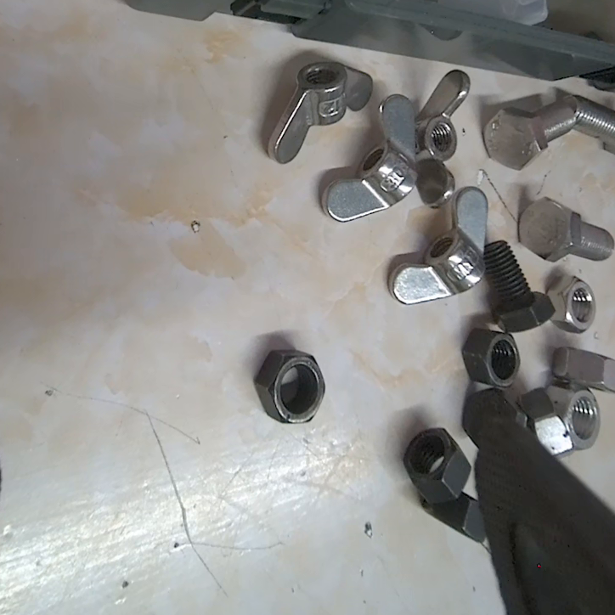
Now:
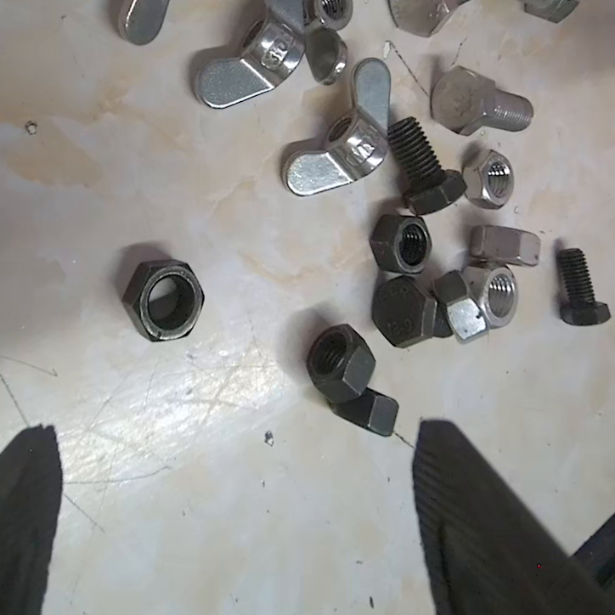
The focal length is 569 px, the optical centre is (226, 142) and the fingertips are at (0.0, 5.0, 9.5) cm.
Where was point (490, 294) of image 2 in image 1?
[573, 415]
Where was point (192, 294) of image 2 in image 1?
[314, 383]
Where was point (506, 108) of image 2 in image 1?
[590, 239]
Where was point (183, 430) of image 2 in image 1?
[296, 509]
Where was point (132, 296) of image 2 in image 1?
[265, 379]
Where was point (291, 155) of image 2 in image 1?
[397, 266]
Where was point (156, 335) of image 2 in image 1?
[286, 416]
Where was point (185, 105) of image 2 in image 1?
[313, 216]
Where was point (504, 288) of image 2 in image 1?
[585, 411]
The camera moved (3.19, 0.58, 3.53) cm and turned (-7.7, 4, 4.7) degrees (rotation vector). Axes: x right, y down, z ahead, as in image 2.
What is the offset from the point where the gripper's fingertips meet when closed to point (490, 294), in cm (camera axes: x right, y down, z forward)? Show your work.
Same point in image 1: (573, 415)
Lens distortion: small
Corrected for the turn = (573, 415) rotated by (7.7, -4, -4.7) degrees = (522, 293)
Disparity in x = 522 - 490 = 32 px
Pixels from centre = 522 - 226 = 296 px
Depth = (focal length · move right - pixels from centre · move ahead) / disparity = (569 · 3.19 - 296 · 3.53) / 32 = (1815.11 - 1044.88) / 32 = 770.23 / 32 = 24.1 cm
Right of the camera ≈ 11.2 cm
Down from the camera ≈ 6.0 cm
From the fingertips = (right, down, depth) - fingertips = (11.2, 6.0, 24.1) - (0.0, 5.0, 9.5) = (11.2, 1.0, 14.6) cm
Between the fingers? no
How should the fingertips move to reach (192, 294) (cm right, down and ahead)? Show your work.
Same point in image 1: (314, 383)
Lens distortion: small
Corrected for the turn = (314, 383) rotated by (7.7, -4, -4.7) degrees = (286, 290)
Disparity in x = 286 - 192 = 94 px
Pixels from centre = 286 - 226 = 60 px
Depth = (focal length · move right - pixels from centre · move ahead) / disparity = (569 · 3.19 - 60 · 3.53) / 94 = (1815.11 - 211.8) / 94 = 1603.31 / 94 = 17.1 cm
Right of the camera ≈ -1.0 cm
Down from the camera ≈ 4.3 cm
From the fingertips = (right, down, depth) - fingertips = (-1.0, 4.3, 17.1) - (0.0, 5.0, 9.5) = (-1.0, -0.7, 7.6) cm
Between the fingers? no
